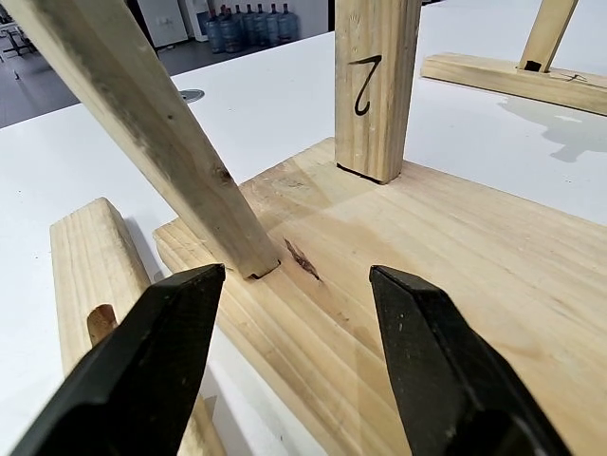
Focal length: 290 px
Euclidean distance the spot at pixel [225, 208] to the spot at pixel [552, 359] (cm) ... 12
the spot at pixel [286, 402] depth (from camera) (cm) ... 10
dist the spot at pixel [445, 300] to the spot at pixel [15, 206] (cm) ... 32
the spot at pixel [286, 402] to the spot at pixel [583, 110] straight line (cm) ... 35
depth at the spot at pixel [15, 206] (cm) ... 23
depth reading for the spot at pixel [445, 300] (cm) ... 7
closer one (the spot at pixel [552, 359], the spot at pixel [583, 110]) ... spot at pixel [552, 359]
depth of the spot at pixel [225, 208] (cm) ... 11
